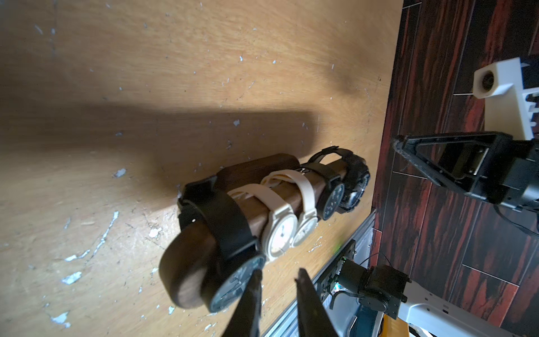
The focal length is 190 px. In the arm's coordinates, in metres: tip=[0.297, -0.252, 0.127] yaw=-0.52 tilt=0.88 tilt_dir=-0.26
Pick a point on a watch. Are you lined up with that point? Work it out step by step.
Watch: at (232, 224)
Spot straight below the gripper: (253, 261)
Offset right in the image ~ -0.003 m
Offset up in the image ~ 0.019 m
Image right, in the arm's axes = (cos(yaw), sin(yaw)) = (cos(-0.52), sin(-0.52)) = (0.868, -0.497)
Image up, in the arm's axes = (-sin(yaw), cos(yaw)) = (0.497, 0.868)
Move = offset right * image right + offset up * image up = -0.003 * (0.868, -0.497) + 0.019 * (0.497, 0.868) = (0.007, 0.018) m
Target = tip + move = (0.297, -0.252) + (0.007, 0.018) = (0.304, -0.234) m
Distance to move = sqrt(0.007**2 + 0.018**2) = 0.019 m
Lined up (within 0.02 m)? 0.019 < 0.02, so yes
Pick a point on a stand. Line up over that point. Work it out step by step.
Stand: at (187, 277)
Spot straight below the gripper: (253, 261)
Offset right in the image ~ -0.031 m
Offset up in the image ~ 0.003 m
Image right, in the arm's axes = (cos(yaw), sin(yaw)) = (cos(-0.52), sin(-0.52)) = (0.868, -0.497)
Image up, in the arm's axes = (-sin(yaw), cos(yaw)) = (0.497, 0.868)
Move = offset right * image right + offset up * image up = -0.031 * (0.868, -0.497) + 0.003 * (0.497, 0.868) = (-0.025, 0.018) m
Target = tip + move = (0.297, -0.252) + (-0.025, 0.018) = (0.272, -0.234) m
Distance to move = sqrt((-0.025)**2 + 0.018**2) = 0.031 m
Lined up before moving (within 0.02 m)? 0.031 >= 0.02, so no
